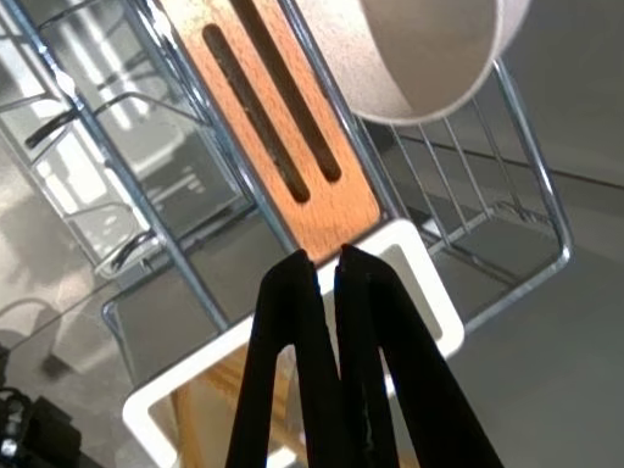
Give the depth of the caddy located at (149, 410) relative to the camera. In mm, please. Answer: The depth is 372 mm.
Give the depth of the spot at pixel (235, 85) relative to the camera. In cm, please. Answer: It's 38 cm away.
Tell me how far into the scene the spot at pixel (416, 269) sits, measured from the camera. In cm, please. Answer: It's roughly 40 cm from the lens.
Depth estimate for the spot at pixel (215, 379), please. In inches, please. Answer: About 16 in.
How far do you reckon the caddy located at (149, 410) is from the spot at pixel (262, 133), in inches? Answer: 6 in or so.
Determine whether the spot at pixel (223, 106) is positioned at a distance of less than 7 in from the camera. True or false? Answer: False.
